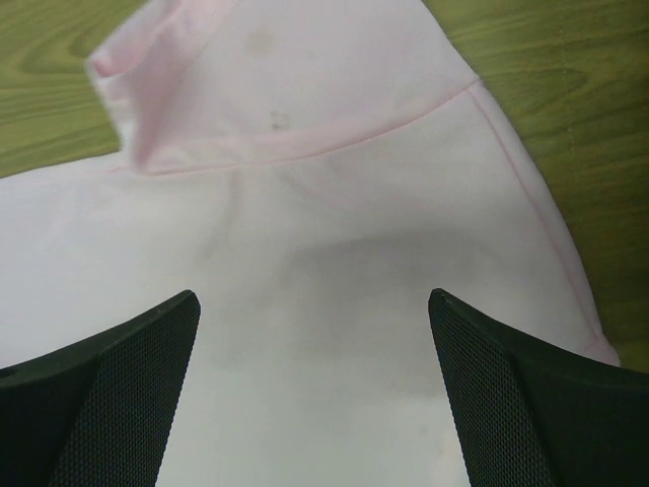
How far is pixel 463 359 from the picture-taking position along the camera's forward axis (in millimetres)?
110

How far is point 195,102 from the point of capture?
0.664 feet

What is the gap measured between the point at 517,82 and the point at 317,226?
0.110m

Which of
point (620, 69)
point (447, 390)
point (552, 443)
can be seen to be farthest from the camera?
point (620, 69)

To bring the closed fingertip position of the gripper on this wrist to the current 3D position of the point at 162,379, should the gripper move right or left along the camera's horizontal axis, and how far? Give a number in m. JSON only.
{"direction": "left", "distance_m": 0.042}

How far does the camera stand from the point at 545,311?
181 millimetres

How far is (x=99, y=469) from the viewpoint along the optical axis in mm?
85

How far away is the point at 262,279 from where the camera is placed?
0.684 feet

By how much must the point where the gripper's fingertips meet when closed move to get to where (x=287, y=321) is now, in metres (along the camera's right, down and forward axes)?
(-0.015, 0.020, 0.060)

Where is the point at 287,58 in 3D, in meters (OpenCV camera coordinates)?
(-0.019, -0.089, 0.189)

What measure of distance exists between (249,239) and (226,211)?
0.019 m

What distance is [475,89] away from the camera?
17.4 centimetres

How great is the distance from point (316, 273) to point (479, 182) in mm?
88

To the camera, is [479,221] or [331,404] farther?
[331,404]

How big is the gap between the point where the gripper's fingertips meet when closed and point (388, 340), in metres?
0.067

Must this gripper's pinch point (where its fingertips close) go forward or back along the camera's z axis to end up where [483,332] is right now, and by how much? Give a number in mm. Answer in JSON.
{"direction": "back", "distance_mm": 51}

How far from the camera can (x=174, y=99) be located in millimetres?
205

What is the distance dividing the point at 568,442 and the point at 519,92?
152mm

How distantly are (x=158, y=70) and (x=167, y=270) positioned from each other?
10.5 centimetres

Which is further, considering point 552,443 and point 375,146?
point 375,146

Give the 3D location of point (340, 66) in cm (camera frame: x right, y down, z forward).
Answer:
(0.6, -8.3, 18.5)

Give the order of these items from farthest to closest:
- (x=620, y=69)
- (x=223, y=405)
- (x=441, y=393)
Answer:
(x=223, y=405), (x=441, y=393), (x=620, y=69)

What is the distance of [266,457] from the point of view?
0.734ft

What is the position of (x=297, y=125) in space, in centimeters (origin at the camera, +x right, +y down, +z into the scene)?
(-1.4, -5.8, 19.3)

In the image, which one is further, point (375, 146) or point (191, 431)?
point (191, 431)

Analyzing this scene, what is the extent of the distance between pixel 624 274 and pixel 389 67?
0.452 feet

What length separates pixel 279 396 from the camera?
0.216 meters
